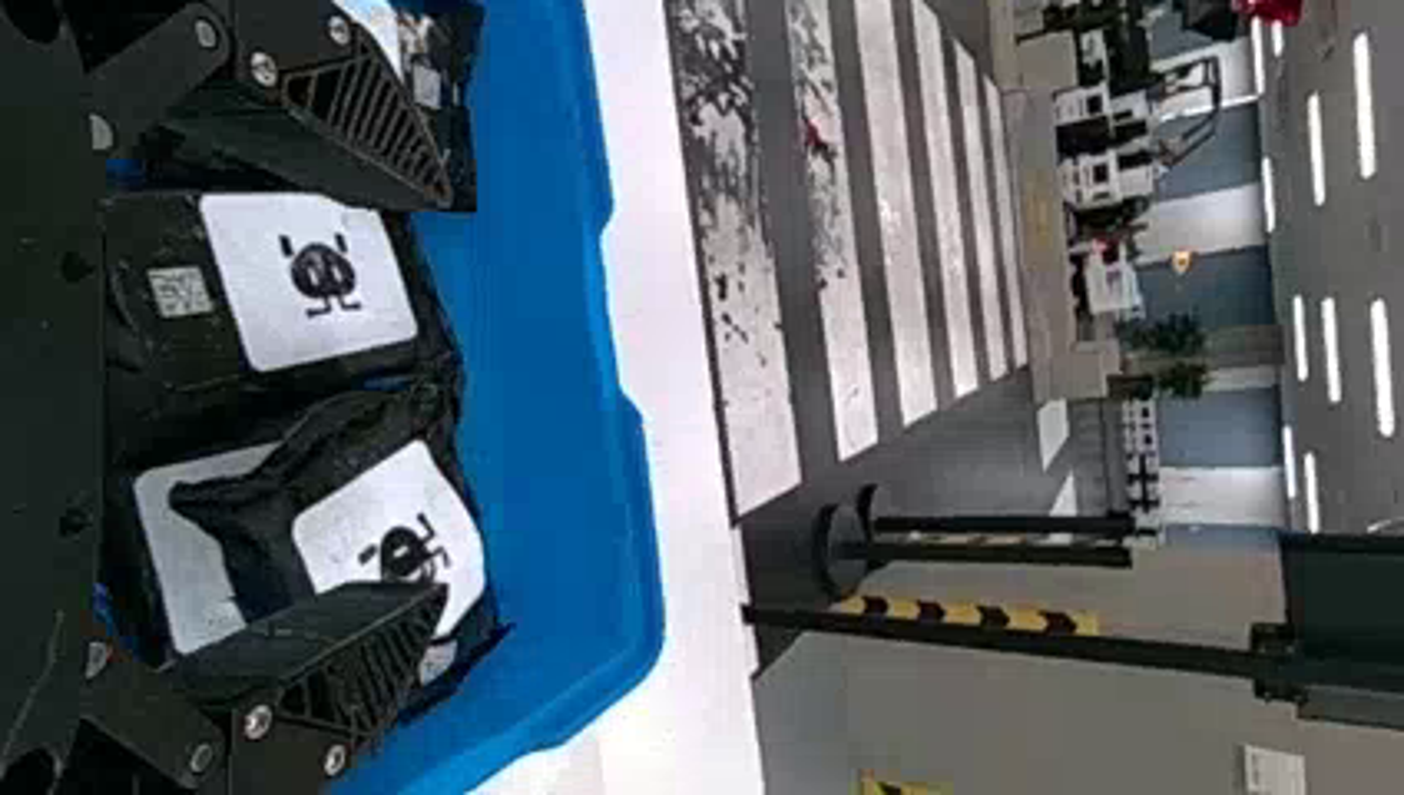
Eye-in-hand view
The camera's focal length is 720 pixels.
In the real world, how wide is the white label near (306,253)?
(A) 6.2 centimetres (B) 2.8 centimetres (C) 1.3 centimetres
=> A
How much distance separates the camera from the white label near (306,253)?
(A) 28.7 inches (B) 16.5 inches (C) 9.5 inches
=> C
